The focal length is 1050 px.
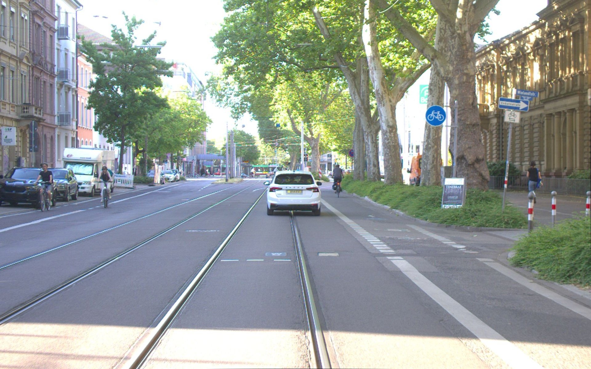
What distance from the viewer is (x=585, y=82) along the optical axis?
54219 mm

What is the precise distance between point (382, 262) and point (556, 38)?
48.2m

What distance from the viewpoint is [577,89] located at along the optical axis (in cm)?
5526

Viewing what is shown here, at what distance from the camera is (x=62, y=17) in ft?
262

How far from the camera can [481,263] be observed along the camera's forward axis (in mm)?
17063

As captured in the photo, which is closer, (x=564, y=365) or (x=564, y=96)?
(x=564, y=365)

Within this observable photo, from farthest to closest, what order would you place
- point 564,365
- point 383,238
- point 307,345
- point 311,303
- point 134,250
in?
point 383,238 > point 134,250 > point 311,303 > point 307,345 > point 564,365

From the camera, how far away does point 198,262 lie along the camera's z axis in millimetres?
16463

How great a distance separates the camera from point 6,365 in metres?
8.11

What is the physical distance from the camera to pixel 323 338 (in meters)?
9.61

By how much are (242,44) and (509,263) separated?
2196 inches

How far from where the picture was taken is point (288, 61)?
228ft

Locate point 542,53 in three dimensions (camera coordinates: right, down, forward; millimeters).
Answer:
(15637, -7975, 66262)

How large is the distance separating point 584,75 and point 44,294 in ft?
150

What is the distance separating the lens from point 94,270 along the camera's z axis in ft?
50.3

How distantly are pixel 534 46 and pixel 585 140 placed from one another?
1360 centimetres

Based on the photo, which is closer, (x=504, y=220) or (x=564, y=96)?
(x=504, y=220)

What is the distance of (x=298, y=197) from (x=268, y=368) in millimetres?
24492

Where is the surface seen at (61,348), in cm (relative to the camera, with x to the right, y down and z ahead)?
(-195, 140, 885)

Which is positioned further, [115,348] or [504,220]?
[504,220]

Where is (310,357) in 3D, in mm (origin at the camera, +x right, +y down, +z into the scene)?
(135, 1401, 8432)

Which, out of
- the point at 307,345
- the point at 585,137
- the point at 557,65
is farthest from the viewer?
the point at 557,65

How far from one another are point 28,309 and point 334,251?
8598 mm
